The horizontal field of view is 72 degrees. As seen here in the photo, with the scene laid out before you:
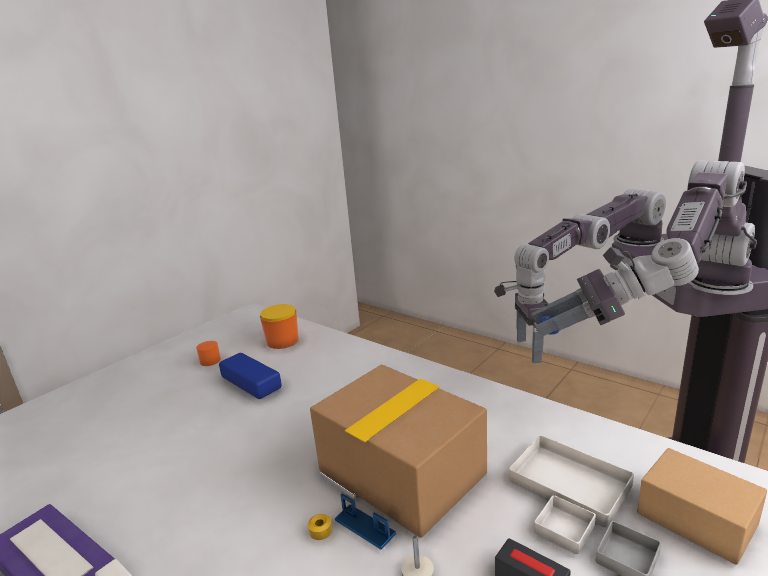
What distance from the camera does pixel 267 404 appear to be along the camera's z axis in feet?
5.063

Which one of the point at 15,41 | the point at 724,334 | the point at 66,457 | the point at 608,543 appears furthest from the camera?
the point at 15,41

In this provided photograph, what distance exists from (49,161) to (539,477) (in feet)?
6.700

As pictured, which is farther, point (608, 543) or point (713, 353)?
point (713, 353)

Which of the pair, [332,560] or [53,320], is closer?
[332,560]

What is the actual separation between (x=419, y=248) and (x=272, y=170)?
1.109 metres

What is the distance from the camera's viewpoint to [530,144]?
2.753 meters

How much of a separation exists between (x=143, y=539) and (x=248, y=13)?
7.718 ft

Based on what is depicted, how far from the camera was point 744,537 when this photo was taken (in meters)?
0.928

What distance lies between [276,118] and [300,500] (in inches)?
84.61

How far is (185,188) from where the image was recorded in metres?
2.472

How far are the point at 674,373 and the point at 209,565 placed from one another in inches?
96.41

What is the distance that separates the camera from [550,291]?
2.969 m

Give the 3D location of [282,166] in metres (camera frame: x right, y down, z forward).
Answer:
(-0.553, -0.662, 2.884)

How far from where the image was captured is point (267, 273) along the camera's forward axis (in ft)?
9.651

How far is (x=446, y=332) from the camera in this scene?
3.464 meters

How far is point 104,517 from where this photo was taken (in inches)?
46.50

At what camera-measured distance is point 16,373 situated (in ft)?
6.793

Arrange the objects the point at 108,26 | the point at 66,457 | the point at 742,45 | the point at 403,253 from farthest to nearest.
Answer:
the point at 403,253, the point at 108,26, the point at 66,457, the point at 742,45

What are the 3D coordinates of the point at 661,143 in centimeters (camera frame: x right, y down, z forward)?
(124.1, -64.6, 236.6)

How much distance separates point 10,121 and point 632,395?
2944mm

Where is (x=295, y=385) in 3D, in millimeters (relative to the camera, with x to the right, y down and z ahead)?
(-272, 300, 1627)
